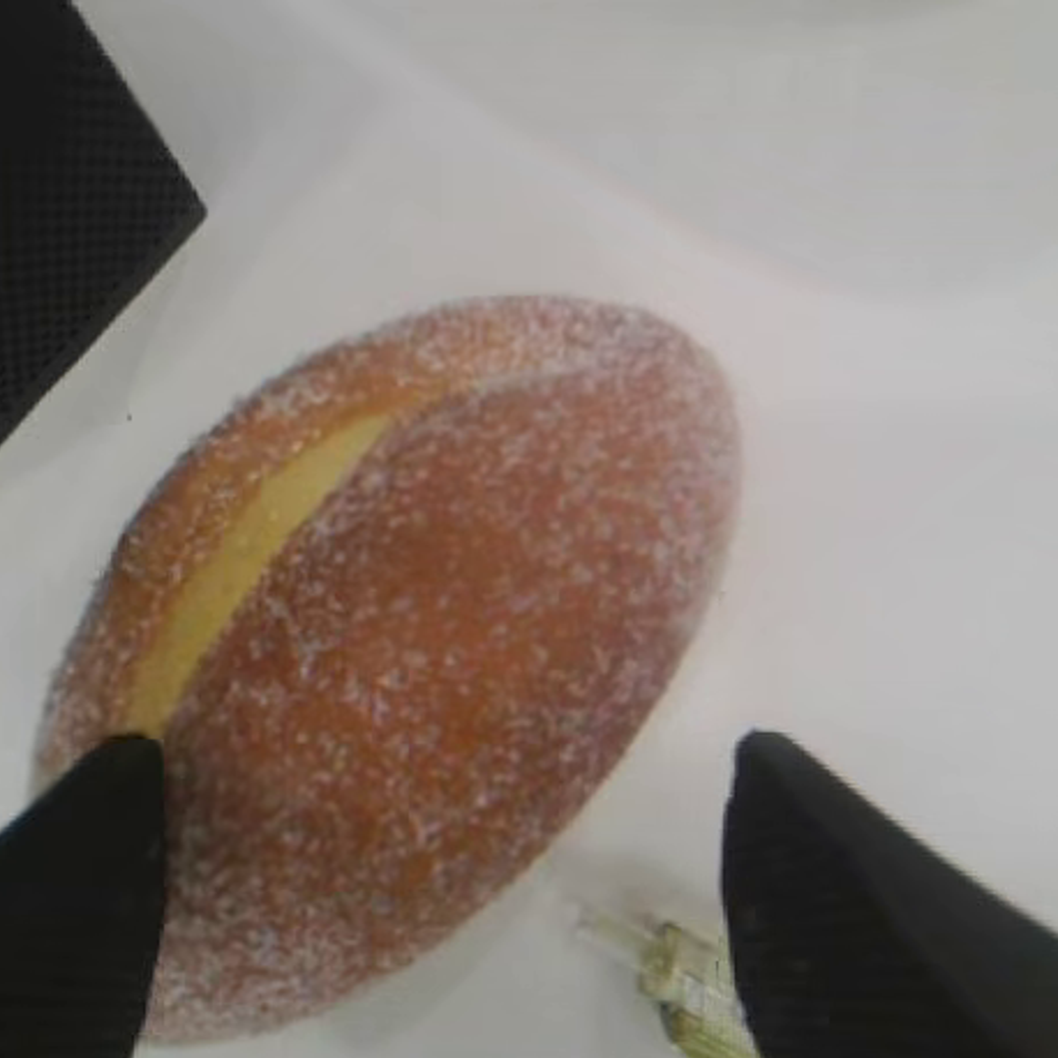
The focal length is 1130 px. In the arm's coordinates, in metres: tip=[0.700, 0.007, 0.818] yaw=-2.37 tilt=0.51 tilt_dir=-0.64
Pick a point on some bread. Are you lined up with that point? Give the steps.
Bread: pixel (426, 673)
Going straight down, the gripper lands at: (446, 816)
Gap right in the image: about -0.002 m
Gap up in the image: about 0.015 m
Image right, in the arm's axes = (cos(yaw), sin(yaw)) = (cos(-2.37), sin(-2.37)) = (-0.717, -0.697)
Image up, in the arm's axes = (-sin(yaw), cos(yaw)) = (0.697, -0.717)
Move = gap right * image right + gap up * image up = -0.002 * (-0.717, -0.697) + 0.015 * (0.697, -0.717) = (0.012, -0.009) m
New position = tip + move = (0.700, 0.007) + (0.012, -0.009) = (0.712, -0.002) m
Length of the move = sqrt(0.012^2 + (-0.009)^2) = 0.015 m
Lined up (within 0.02 m)? 0.015 < 0.02, so yes
